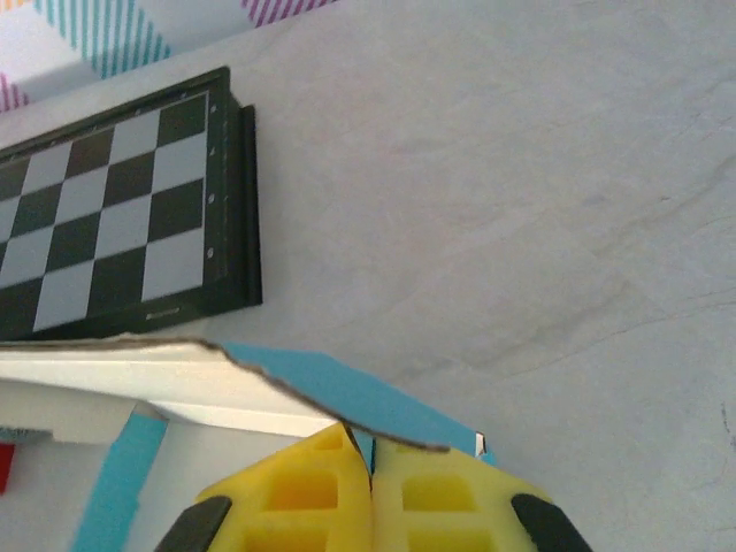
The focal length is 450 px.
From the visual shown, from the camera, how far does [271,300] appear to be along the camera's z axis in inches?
11.32

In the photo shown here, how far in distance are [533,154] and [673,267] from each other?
10.2cm

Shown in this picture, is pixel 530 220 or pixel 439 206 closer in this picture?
pixel 530 220

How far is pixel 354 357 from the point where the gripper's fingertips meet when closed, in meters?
0.165

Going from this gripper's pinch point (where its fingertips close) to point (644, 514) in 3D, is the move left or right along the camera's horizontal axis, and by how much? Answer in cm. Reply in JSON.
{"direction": "right", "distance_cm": 11.9}

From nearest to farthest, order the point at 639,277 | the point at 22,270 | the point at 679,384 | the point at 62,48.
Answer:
the point at 679,384 → the point at 639,277 → the point at 22,270 → the point at 62,48

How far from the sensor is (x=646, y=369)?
214 millimetres

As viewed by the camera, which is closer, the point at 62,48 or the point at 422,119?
the point at 422,119

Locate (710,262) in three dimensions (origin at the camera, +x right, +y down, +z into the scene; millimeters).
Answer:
(175, -7, 226)

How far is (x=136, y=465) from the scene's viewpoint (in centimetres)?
25.3

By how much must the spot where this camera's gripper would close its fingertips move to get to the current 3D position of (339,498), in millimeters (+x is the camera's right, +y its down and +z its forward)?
(-5, -4, -29)

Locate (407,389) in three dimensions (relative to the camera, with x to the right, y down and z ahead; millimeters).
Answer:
(24, 60, 241)

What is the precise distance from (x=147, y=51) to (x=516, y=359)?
0.438 metres

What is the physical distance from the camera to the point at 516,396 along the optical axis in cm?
22.5

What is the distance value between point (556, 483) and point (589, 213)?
0.475 ft

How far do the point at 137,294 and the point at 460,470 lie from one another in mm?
248

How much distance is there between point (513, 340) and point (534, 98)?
16.6 centimetres

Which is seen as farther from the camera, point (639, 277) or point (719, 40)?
point (719, 40)

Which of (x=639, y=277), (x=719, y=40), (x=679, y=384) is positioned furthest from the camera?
(x=719, y=40)

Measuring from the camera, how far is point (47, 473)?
11.09 inches

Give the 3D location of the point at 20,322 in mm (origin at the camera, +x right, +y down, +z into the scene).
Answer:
(-218, 29, 284)

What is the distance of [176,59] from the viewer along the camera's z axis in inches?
16.89

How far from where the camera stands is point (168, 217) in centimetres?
28.6

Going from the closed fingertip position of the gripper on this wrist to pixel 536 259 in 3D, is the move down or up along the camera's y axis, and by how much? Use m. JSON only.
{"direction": "up", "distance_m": 0.045}

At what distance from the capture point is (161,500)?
253mm

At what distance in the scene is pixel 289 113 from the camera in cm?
35.4

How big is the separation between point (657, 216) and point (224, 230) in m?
0.243
